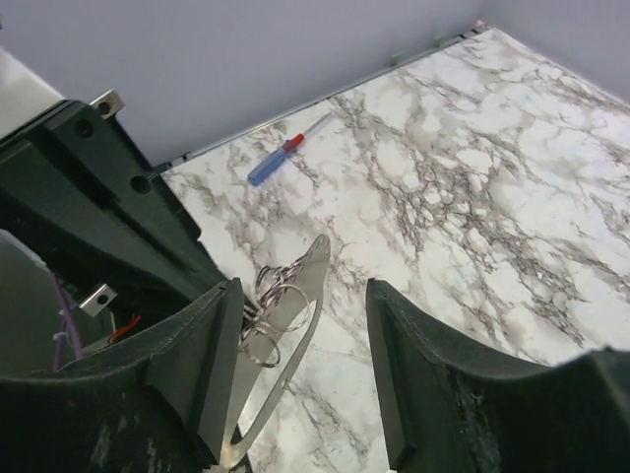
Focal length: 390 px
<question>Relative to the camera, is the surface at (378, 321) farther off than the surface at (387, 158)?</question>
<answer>No</answer>
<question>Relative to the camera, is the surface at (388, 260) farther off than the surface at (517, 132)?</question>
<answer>No</answer>
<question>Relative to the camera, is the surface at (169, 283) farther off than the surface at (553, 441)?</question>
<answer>Yes</answer>
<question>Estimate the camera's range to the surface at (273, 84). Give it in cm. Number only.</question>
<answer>71.4</answer>
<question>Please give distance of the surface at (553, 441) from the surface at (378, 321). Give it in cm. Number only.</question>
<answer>7.9</answer>
